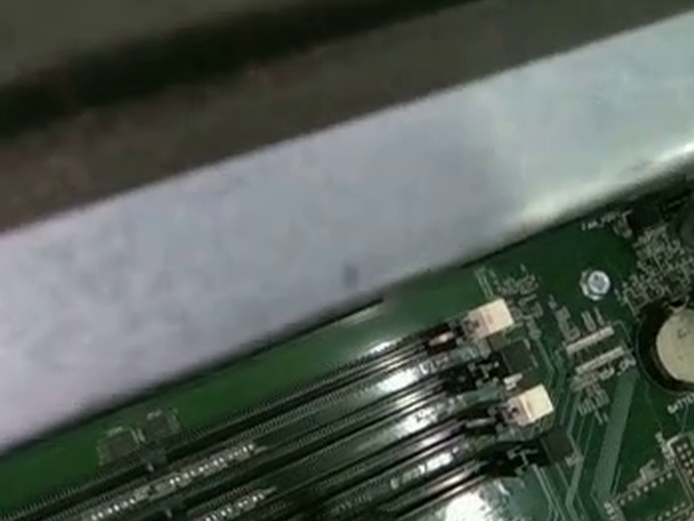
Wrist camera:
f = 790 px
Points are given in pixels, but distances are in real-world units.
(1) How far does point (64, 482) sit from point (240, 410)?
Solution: ~3.9 centimetres
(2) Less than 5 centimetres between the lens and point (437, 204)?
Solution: Yes
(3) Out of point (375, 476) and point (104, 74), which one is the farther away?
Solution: Point (375, 476)
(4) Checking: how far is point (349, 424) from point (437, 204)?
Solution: ~15.3 centimetres
